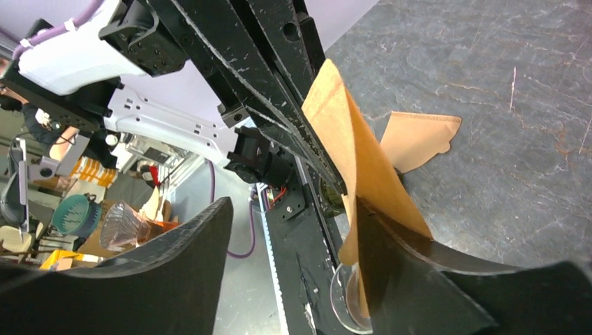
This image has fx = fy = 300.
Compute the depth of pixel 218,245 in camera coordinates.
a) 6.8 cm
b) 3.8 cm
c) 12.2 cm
c) 12.2 cm
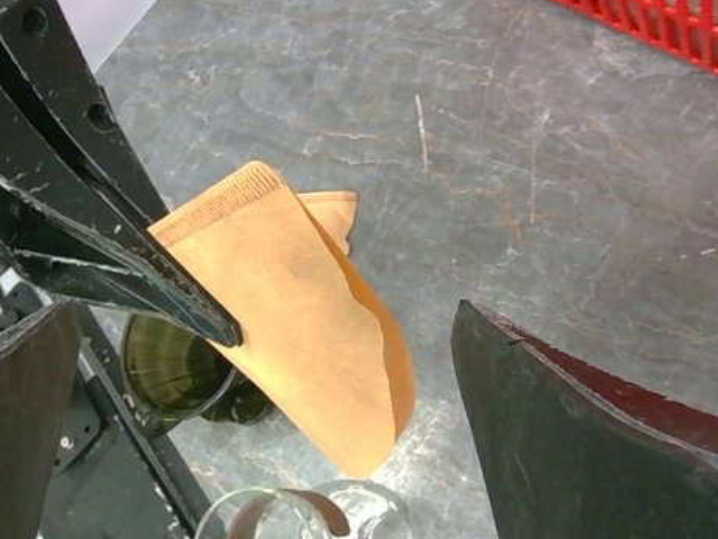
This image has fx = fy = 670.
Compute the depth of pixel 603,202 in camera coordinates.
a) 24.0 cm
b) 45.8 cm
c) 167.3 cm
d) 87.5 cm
b) 45.8 cm
